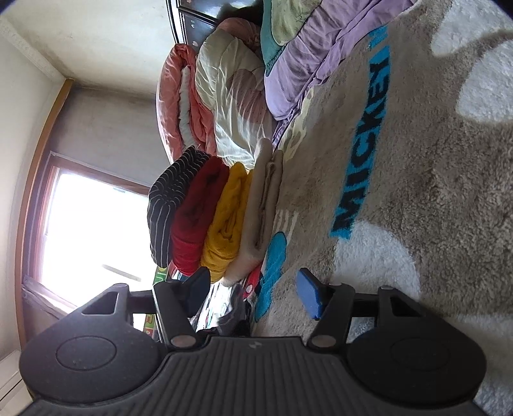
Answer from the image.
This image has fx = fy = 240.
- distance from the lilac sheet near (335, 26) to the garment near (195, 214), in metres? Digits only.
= 0.325
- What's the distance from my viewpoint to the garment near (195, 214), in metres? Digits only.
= 0.344
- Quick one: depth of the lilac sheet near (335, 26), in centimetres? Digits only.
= 21.0
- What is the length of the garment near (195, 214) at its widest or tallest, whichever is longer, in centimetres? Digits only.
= 21.2
